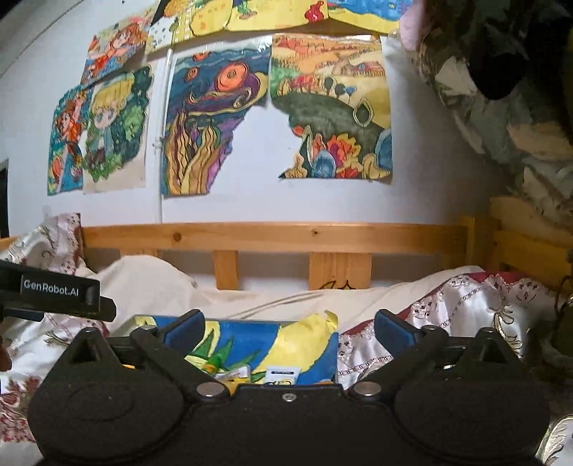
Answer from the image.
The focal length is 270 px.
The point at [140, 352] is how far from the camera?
7.1 cm
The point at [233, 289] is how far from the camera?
53.0 cm
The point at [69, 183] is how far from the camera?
62.1 cm
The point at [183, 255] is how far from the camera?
53.8 cm
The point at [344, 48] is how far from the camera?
48.1 cm
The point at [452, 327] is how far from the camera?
28.3 cm
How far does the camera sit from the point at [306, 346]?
35.4 cm
